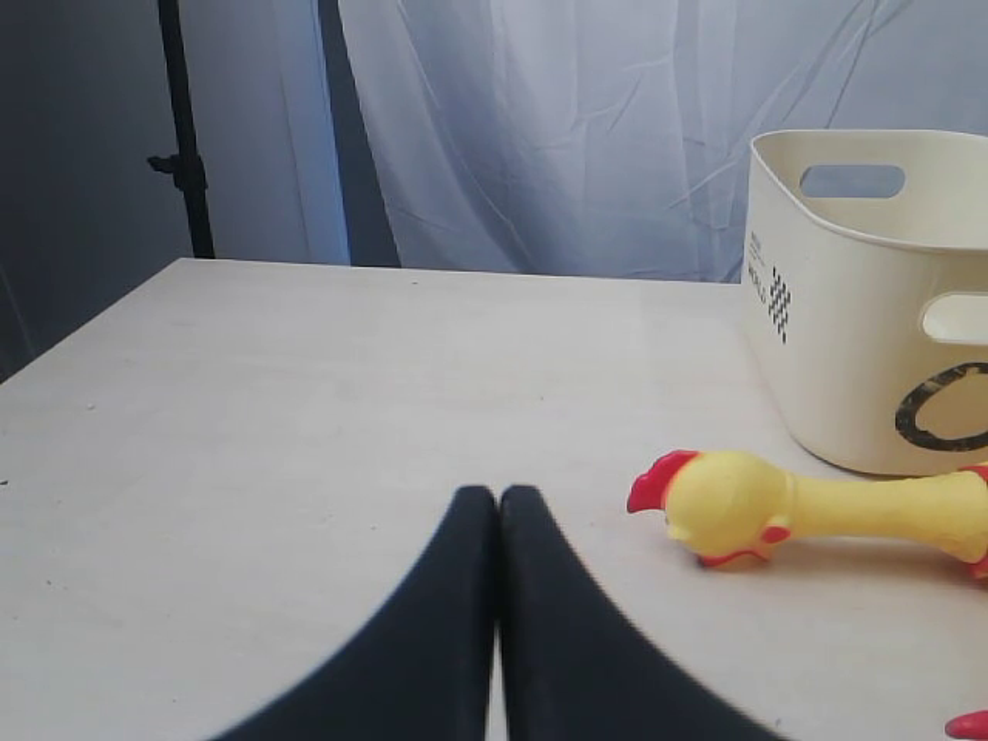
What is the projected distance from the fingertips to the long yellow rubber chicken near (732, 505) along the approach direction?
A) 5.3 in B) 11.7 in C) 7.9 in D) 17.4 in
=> C
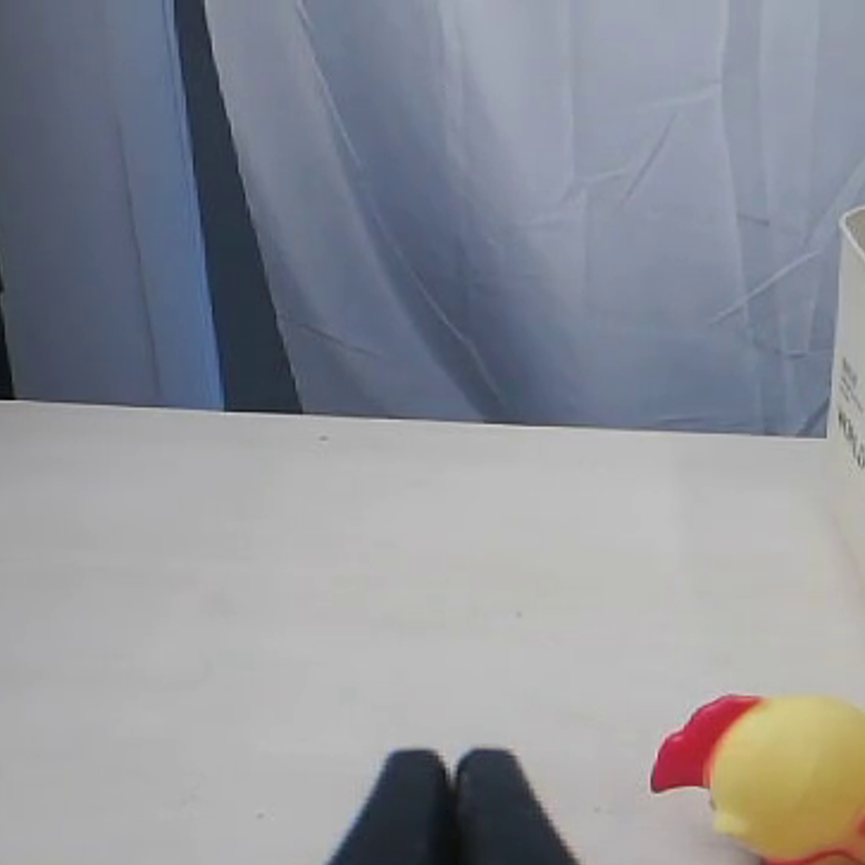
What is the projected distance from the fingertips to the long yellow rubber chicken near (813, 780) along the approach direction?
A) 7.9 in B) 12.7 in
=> A
